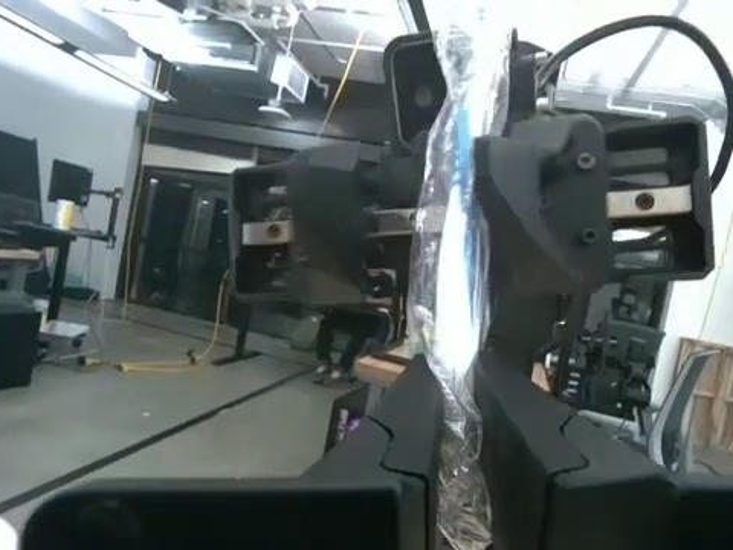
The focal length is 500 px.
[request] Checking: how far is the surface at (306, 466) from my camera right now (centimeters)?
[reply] 275.3 centimeters
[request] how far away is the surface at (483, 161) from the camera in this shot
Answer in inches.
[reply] 4.5 inches
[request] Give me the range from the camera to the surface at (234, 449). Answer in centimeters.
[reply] 283.1 centimeters
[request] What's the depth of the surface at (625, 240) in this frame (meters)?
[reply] 0.174 meters
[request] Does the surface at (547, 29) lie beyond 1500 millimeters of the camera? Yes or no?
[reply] Yes
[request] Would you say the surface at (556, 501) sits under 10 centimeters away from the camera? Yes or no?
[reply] Yes
